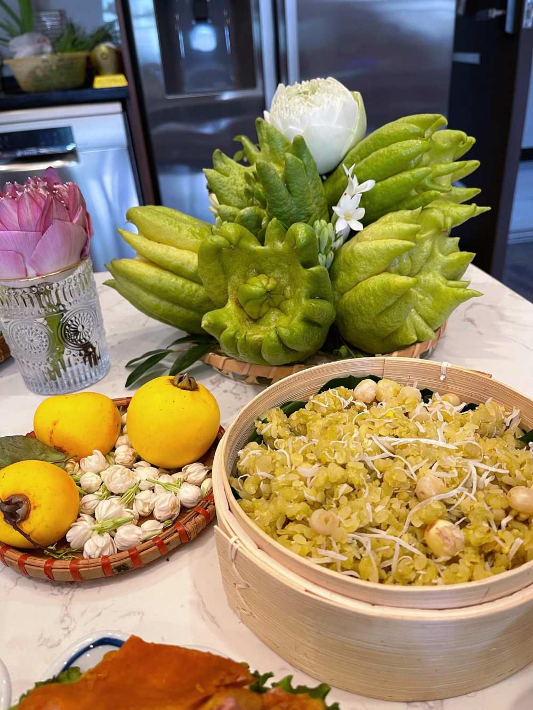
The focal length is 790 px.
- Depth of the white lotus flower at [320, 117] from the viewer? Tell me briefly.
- Close to 803 millimeters.
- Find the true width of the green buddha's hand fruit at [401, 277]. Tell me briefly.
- Somewhere near 118 millimeters.
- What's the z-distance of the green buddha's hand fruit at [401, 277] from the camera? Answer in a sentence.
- It's 718 millimeters away.
